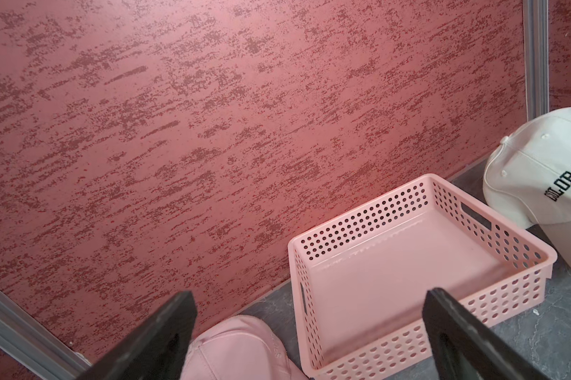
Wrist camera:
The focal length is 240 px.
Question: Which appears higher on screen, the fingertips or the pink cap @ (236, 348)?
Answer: The fingertips.

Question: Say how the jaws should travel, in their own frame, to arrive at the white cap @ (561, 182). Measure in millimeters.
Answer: Right 311 millimeters, then down 62 millimeters, then forward 191 millimeters.

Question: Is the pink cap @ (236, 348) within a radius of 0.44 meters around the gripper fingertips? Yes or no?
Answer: Yes.

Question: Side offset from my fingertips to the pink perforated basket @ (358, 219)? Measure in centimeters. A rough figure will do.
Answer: Right 11 centimeters.

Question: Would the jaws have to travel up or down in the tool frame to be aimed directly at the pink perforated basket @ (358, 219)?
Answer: Down.

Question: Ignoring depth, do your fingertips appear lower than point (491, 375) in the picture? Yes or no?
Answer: No.

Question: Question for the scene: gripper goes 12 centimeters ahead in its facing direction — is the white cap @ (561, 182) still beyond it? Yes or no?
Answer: Yes.

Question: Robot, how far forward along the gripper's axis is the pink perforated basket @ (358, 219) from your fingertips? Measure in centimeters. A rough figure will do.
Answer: 35 centimeters.

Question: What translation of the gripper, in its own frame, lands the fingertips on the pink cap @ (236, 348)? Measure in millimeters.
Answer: Left 103 millimeters, then down 283 millimeters, then forward 131 millimeters.

